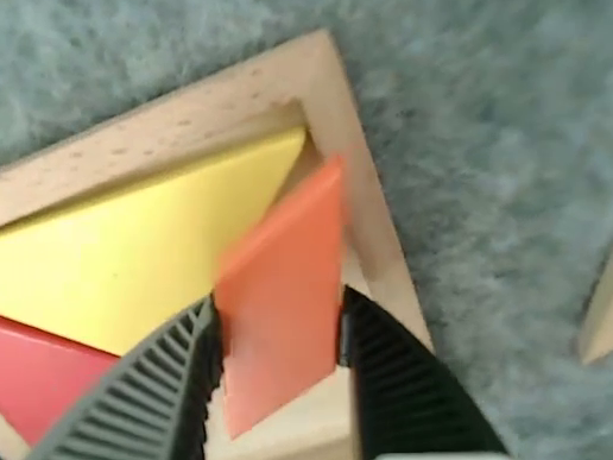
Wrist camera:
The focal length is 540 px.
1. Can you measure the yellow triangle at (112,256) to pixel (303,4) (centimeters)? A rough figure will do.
That's roughly 7 centimeters.
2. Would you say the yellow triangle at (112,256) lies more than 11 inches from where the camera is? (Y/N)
N
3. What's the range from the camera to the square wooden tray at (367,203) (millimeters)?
I'd estimate 121 millimeters.
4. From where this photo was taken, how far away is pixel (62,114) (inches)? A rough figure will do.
About 5 inches.
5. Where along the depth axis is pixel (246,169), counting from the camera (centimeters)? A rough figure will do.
Roughly 11 centimeters from the viewpoint.
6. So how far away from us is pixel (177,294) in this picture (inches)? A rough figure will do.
Around 5 inches.
